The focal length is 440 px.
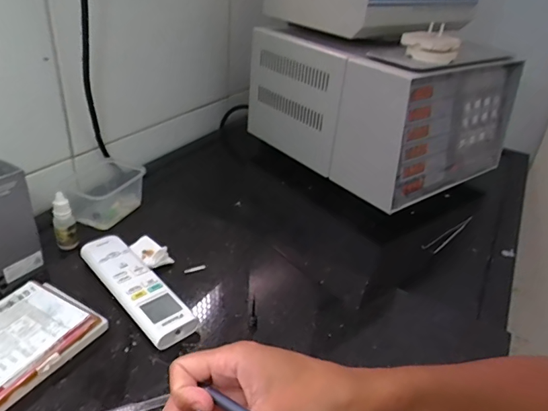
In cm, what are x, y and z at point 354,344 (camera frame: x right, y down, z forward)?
(7.9, 13.6, 42.7)

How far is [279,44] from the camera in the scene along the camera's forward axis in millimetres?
731

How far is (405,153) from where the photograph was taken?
61.9cm

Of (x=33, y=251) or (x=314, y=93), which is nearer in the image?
(x=33, y=251)

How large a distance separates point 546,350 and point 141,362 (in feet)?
4.080

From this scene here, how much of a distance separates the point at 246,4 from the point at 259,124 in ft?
0.791

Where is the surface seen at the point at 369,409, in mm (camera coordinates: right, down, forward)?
(59, 126, 269)

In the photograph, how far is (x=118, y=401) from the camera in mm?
363

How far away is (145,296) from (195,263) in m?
0.089

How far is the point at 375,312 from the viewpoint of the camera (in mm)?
464

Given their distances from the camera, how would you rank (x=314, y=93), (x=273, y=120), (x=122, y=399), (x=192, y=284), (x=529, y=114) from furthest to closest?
(x=529, y=114)
(x=273, y=120)
(x=314, y=93)
(x=192, y=284)
(x=122, y=399)

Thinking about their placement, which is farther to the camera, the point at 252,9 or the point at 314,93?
the point at 252,9

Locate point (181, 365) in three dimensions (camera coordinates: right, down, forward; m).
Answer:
(-0.061, 0.105, 0.285)

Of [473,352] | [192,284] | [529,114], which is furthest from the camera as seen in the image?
[529,114]

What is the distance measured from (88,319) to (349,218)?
1.390 ft

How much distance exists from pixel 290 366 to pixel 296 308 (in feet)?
0.605

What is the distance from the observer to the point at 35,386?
36.1cm

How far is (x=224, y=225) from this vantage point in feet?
1.934

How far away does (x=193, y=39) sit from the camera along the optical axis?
0.990m

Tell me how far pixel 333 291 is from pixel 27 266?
34.3 centimetres

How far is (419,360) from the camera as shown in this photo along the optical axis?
16.62 inches

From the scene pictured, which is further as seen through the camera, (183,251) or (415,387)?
(183,251)

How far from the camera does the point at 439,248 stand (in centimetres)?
63.0
